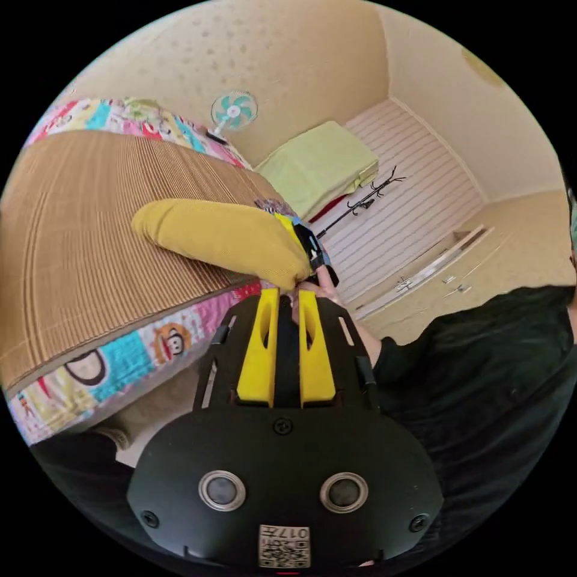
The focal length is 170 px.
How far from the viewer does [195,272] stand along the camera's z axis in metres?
0.319

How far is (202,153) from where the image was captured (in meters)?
0.674

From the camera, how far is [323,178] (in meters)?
1.810

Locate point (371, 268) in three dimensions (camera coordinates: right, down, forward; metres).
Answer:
(1.205, -0.380, 2.344)

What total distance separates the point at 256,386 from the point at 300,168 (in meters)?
2.434

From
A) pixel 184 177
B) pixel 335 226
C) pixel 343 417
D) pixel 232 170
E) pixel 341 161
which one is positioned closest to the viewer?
pixel 343 417

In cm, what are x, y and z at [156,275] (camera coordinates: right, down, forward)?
(-24.2, -3.3, 24.7)

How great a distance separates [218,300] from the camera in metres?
0.347

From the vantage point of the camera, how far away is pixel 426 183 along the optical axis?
1.662 meters

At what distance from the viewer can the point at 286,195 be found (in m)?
1.975

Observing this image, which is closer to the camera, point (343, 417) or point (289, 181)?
point (343, 417)

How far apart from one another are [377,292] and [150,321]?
2661 mm

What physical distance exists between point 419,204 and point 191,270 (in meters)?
2.824

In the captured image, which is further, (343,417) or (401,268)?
(401,268)

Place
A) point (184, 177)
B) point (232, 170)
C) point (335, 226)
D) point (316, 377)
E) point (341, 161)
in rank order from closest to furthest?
point (316, 377) → point (184, 177) → point (232, 170) → point (341, 161) → point (335, 226)

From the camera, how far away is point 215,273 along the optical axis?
14.25 inches

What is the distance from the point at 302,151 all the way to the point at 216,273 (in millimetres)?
2339

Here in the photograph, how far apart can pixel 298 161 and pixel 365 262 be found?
5.600ft

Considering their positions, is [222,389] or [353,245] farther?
[353,245]

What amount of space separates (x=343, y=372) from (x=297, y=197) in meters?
2.280

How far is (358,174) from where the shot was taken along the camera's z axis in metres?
1.710

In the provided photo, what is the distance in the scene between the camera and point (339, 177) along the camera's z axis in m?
1.755

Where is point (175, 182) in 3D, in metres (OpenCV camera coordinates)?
(-0.390, -0.375, 0.416)
